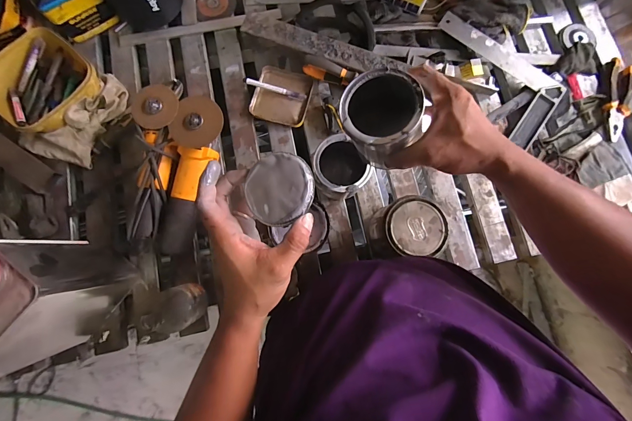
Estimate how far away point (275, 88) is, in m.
0.65
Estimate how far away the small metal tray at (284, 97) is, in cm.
67.2
